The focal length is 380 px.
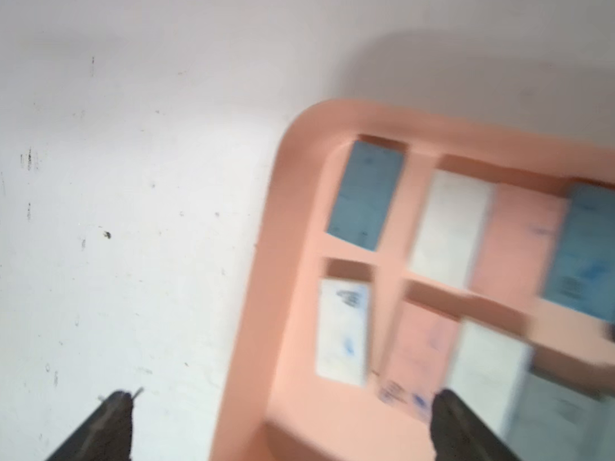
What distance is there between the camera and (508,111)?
161 millimetres

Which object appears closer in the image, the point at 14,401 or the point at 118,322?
the point at 118,322

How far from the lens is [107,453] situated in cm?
8.3

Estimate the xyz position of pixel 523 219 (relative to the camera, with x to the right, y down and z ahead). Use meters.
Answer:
(0.083, -0.005, 0.152)

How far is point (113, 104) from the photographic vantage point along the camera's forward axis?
237 millimetres

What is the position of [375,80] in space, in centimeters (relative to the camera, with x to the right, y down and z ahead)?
(3.2, -6.7, 17.9)

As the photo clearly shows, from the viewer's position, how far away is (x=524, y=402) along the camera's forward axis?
6.12 inches

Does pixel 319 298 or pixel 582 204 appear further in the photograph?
pixel 319 298

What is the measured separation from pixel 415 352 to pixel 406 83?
0.368 feet

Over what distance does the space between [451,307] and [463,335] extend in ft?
0.040

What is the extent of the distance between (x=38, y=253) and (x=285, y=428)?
212 millimetres

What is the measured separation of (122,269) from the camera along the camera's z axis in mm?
240

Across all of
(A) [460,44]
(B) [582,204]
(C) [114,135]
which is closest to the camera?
(B) [582,204]

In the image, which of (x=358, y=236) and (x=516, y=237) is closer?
(x=516, y=237)

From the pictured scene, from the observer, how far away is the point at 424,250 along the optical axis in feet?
0.546

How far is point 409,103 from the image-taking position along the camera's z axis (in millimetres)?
174

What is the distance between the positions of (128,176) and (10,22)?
6.82 inches

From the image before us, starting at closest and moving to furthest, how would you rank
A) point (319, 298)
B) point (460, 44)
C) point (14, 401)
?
point (460, 44), point (319, 298), point (14, 401)

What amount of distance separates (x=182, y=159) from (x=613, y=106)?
204mm

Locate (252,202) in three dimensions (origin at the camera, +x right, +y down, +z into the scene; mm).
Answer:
(-31, -15, 205)

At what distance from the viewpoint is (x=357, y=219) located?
17.5 centimetres

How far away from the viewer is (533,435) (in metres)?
0.155

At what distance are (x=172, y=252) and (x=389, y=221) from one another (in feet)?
0.423
